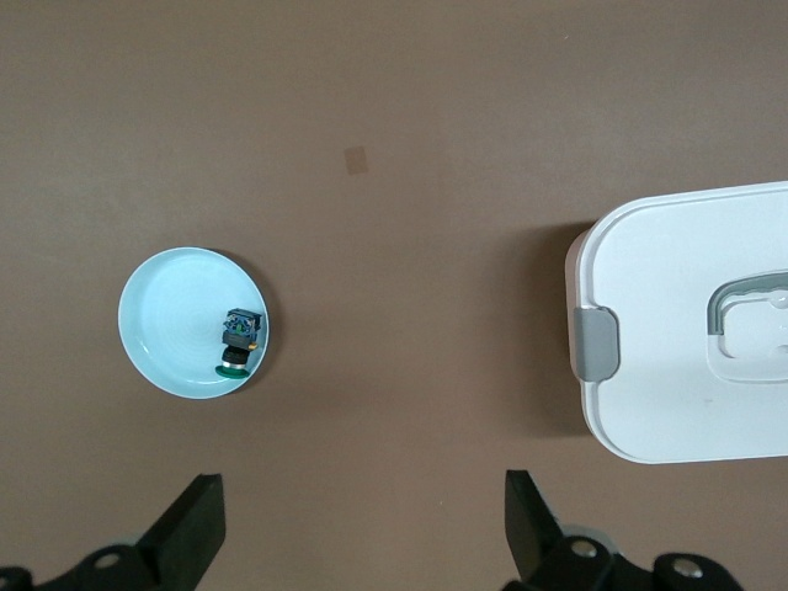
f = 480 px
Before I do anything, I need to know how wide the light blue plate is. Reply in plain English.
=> Edge to edge, the light blue plate spans 7.4 inches.
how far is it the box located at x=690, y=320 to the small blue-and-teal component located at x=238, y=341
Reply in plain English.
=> As the crow flies, the box to the small blue-and-teal component is 18.2 inches.
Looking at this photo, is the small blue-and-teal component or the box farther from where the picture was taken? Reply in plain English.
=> Looking at the small blue-and-teal component and the box, the one further back is the small blue-and-teal component.
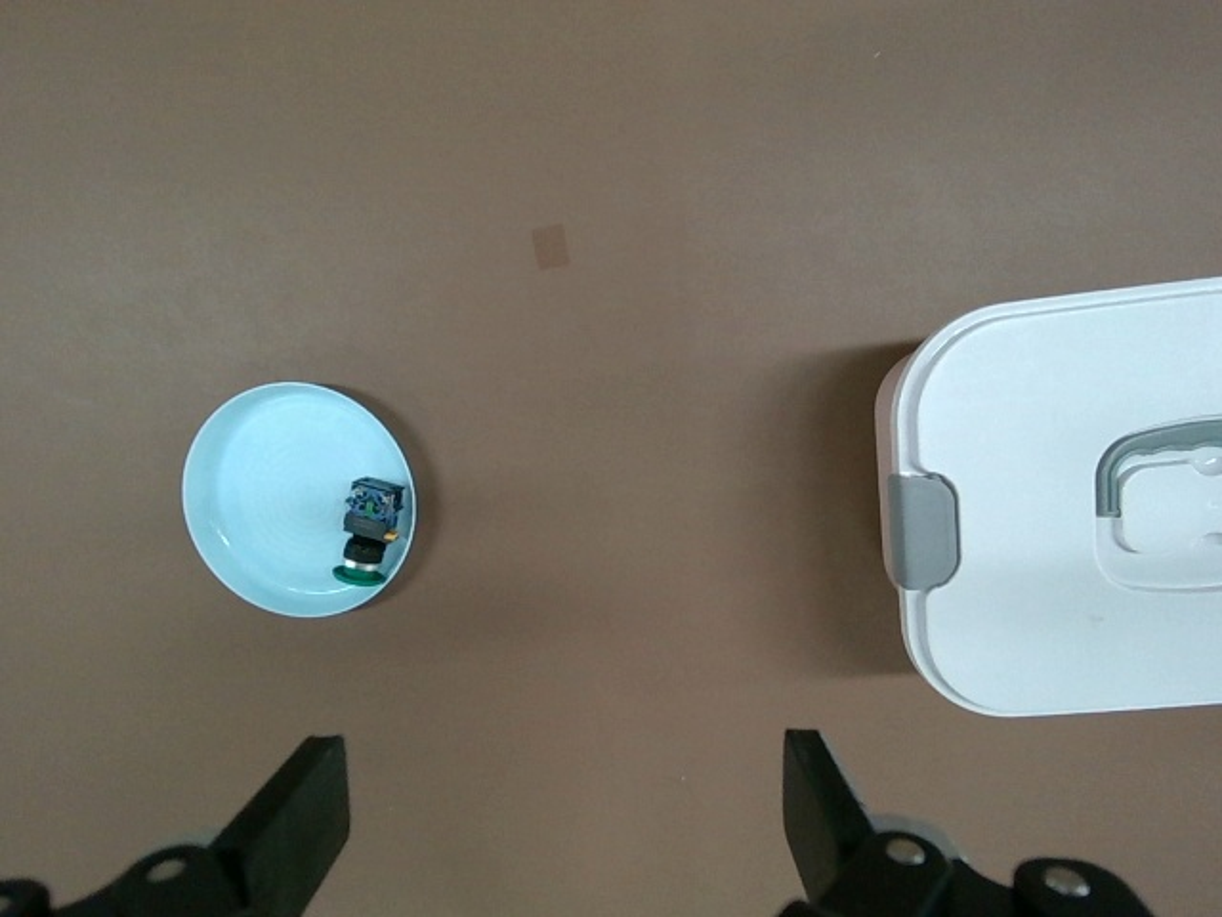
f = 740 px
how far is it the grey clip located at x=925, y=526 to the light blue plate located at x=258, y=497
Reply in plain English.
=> As the crow flies, the grey clip to the light blue plate is 19.4 inches.
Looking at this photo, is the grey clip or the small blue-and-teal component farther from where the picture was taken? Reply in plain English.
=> Looking at the grey clip and the small blue-and-teal component, the one further back is the small blue-and-teal component.
